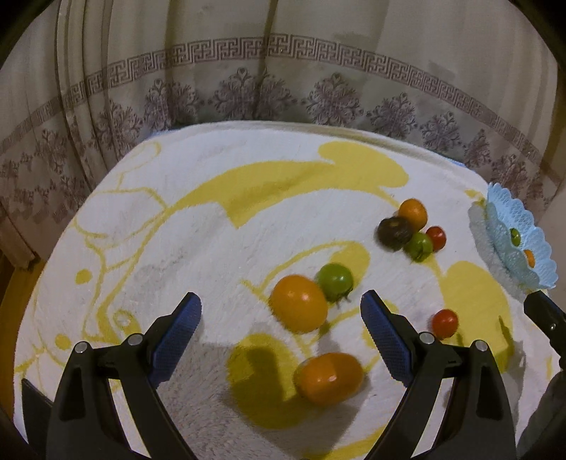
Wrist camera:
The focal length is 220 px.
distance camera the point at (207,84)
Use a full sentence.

The point at (207,84) is at a depth of 35cm.

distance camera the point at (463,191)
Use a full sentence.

The point at (463,191) is at a depth of 29cm.

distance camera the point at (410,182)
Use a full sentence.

The point at (410,182) is at a depth of 29cm.

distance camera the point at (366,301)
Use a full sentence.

The point at (366,301) is at a depth of 10cm.

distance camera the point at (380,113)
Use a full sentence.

The point at (380,113) is at a depth of 39cm.

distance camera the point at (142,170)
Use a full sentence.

The point at (142,170) is at a depth of 26cm.

